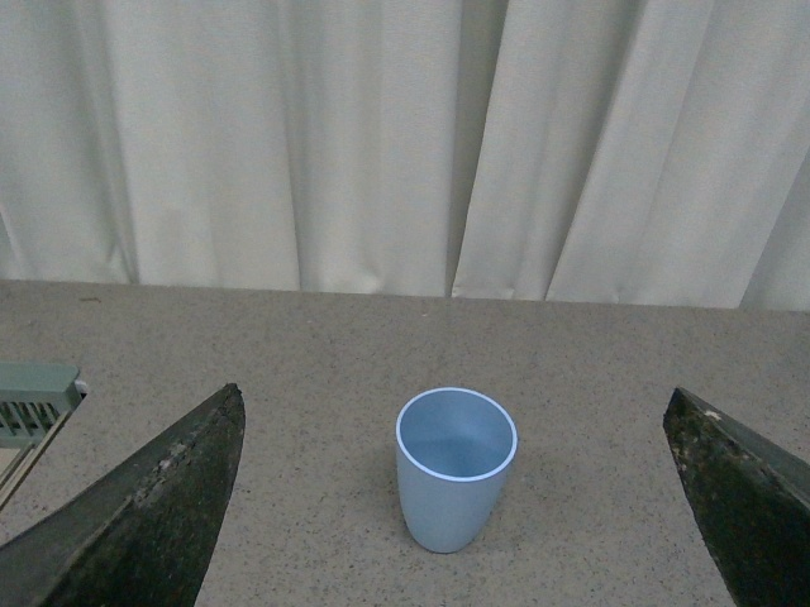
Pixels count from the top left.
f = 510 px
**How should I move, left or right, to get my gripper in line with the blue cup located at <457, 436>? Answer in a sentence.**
To line up with the blue cup located at <457, 436>, the gripper must shift right.

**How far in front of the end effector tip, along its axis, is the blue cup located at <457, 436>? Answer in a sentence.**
To be level with the blue cup located at <457, 436>, the gripper must still advance 20.4 cm.

